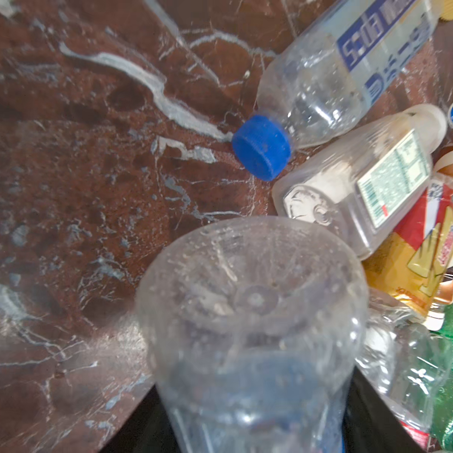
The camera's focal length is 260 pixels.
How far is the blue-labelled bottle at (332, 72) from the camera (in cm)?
13.6
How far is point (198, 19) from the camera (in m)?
0.148
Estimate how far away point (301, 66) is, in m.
0.129
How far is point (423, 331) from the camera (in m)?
0.205
